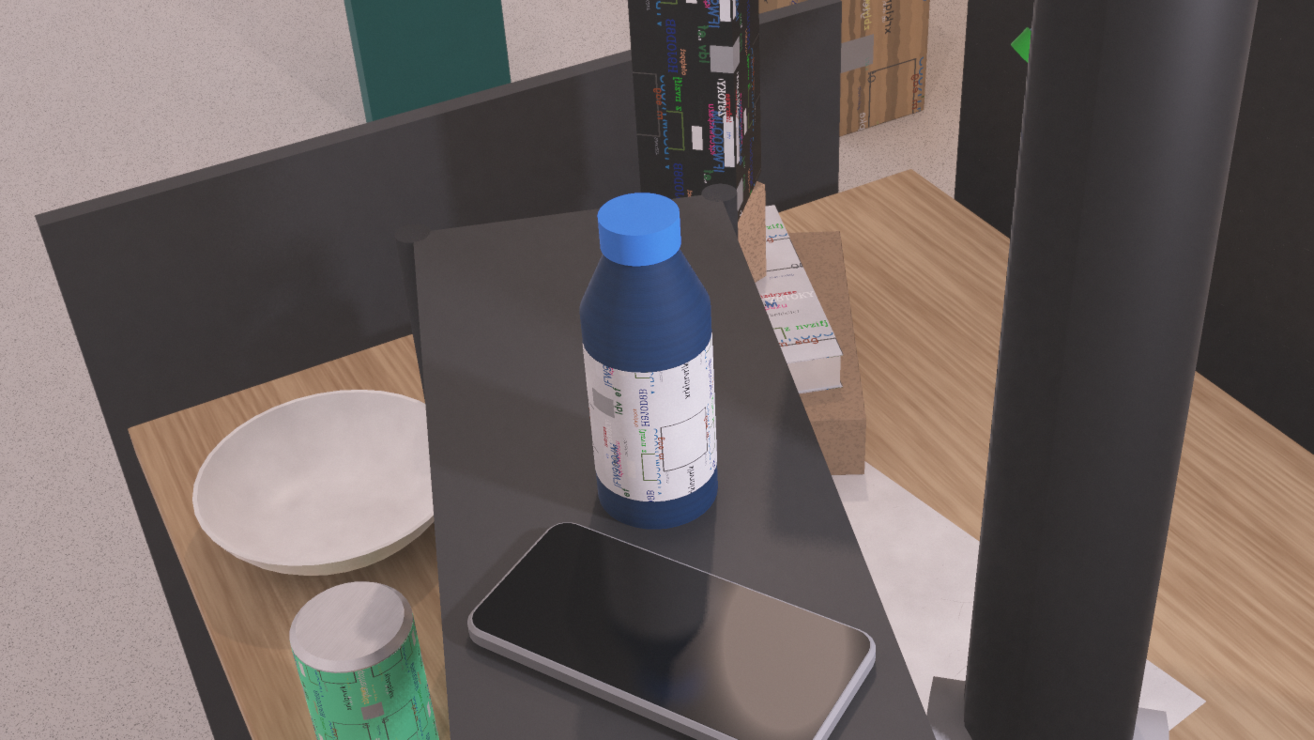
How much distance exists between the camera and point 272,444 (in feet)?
3.626

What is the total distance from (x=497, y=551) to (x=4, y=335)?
2213mm

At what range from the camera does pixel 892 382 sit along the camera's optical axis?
1.167m

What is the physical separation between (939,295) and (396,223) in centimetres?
47.1

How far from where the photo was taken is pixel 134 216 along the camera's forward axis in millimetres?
1235

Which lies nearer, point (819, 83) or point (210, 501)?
point (210, 501)

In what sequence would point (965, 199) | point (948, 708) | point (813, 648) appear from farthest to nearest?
point (965, 199)
point (948, 708)
point (813, 648)

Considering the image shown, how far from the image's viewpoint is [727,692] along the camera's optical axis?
54.4 centimetres

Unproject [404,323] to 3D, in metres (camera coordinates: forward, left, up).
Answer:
(1.412, 0.230, 0.042)

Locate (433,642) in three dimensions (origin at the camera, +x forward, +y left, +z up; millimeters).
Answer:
(979, 142, -172)

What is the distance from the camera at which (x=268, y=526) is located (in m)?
1.068

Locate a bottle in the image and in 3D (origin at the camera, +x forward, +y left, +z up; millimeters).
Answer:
[649,368], at (576, 3, 1)

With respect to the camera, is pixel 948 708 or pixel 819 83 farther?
pixel 819 83

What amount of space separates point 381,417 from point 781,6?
2048 mm

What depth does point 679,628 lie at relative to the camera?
1.867 ft

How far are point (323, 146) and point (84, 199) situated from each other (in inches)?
72.49

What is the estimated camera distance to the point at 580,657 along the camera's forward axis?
0.560m

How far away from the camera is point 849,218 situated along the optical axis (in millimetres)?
1358
